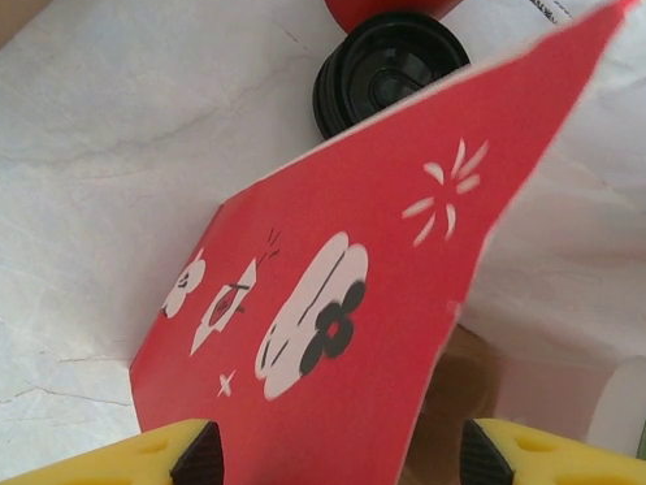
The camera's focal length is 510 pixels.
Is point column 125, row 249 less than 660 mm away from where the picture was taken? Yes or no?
Yes.
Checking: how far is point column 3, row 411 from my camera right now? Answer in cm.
25.3 cm.
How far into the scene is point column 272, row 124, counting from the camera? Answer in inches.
13.0 in.
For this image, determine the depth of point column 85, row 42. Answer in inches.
11.3 in.
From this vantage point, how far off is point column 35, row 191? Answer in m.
0.270 m.
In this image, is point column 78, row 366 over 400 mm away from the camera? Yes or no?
No.
